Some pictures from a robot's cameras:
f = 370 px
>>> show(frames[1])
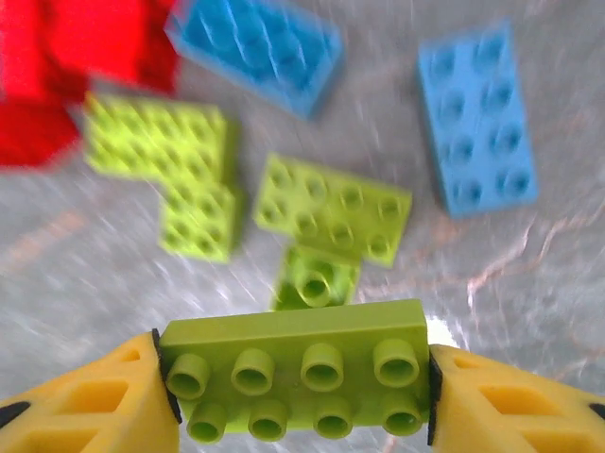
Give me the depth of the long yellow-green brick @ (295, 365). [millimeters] approx. 82 mm
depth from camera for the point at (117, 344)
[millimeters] approx. 202 mm
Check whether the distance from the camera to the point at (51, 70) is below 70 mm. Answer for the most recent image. no
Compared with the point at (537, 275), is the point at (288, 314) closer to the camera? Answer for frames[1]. yes
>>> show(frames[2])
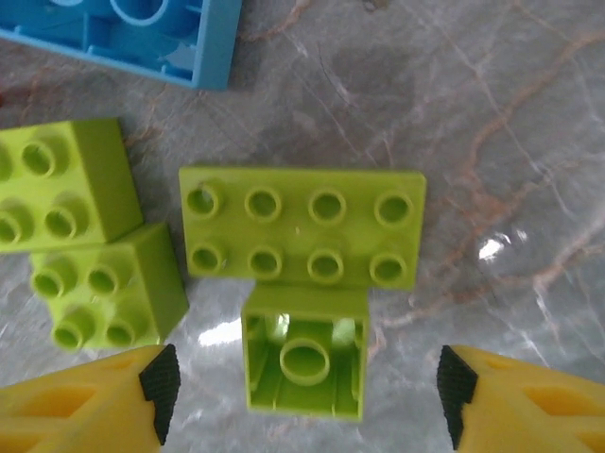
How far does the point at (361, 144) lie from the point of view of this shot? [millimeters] approx. 99 mm
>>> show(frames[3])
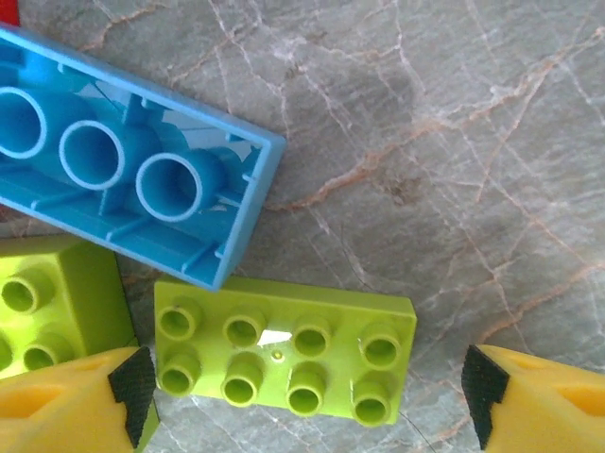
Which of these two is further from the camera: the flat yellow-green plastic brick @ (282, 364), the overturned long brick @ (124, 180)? the flat yellow-green plastic brick
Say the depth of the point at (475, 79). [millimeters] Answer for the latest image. approx. 80 mm
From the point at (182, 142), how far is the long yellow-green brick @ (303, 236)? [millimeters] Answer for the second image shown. approx. 44 mm
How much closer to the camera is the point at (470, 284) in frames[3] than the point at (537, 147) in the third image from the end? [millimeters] 58 mm
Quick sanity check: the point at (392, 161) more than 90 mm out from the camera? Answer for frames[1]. yes
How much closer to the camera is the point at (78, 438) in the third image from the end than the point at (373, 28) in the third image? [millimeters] 23 mm
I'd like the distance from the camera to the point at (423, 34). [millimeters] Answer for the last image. approx. 79 mm
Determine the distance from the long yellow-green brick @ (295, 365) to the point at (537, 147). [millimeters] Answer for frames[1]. approx. 134 mm
